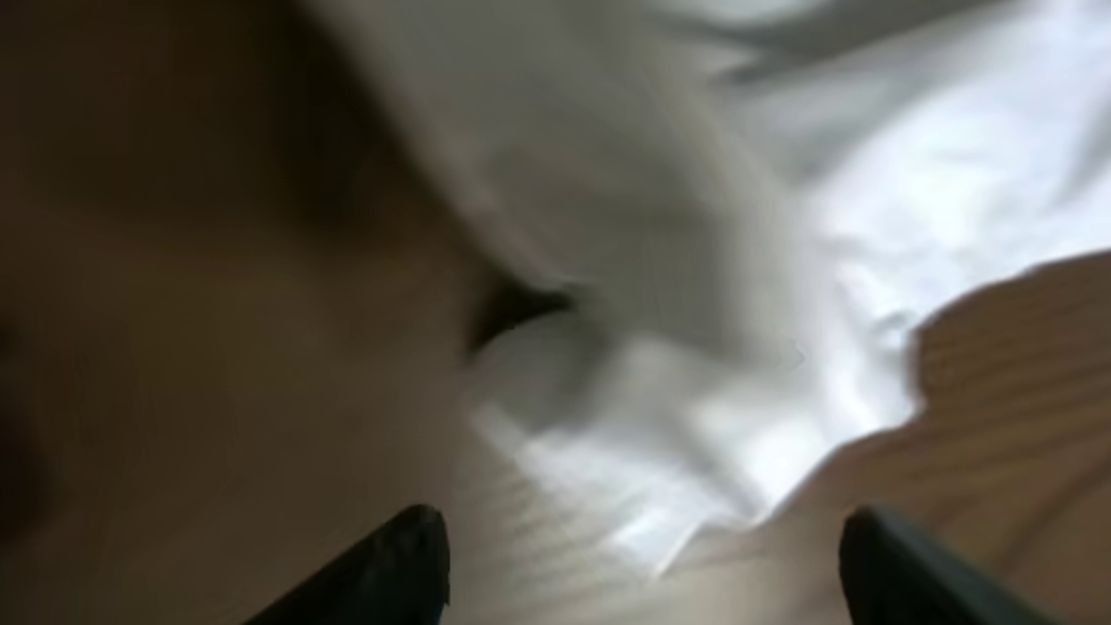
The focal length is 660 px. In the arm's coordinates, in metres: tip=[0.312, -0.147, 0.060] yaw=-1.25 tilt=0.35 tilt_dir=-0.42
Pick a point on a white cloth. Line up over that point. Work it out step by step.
White cloth: at (770, 137)
Where the gripper would land: (580, 397)
Error right in the image ≈ 0.047 m
Error up in the image ≈ 0.060 m
Image right, in the arm's axes = (cos(yaw), sin(yaw)) = (cos(-1.25), sin(-1.25)) = (0.315, -0.949)
Image up, in the arm's axes = (-sin(yaw), cos(yaw)) = (0.949, 0.315)
Move = error right × image right + error up × image up = 0.047 × (0.315, -0.949) + 0.060 × (0.949, 0.315) = (0.072, -0.026) m
Target = tip + move = (0.312, -0.147) + (0.072, -0.026) = (0.384, -0.173) m
Distance to move = √(0.072² + (-0.026)²) = 0.077 m
Lined up before the move (within 0.02 m)? 0.077 ≥ 0.02, so no
